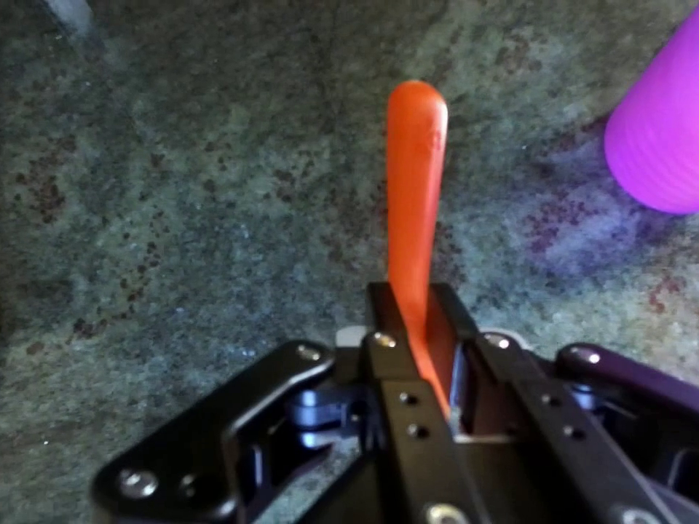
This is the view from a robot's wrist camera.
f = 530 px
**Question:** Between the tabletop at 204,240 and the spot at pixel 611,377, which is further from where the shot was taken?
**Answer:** The more distant is the tabletop at 204,240.

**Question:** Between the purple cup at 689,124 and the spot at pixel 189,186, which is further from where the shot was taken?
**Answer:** The more distant is the spot at pixel 189,186.

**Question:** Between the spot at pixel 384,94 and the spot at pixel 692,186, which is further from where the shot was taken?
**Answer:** The more distant is the spot at pixel 384,94.

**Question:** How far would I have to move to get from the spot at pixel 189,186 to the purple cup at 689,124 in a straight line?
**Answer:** 18.1 cm or so.

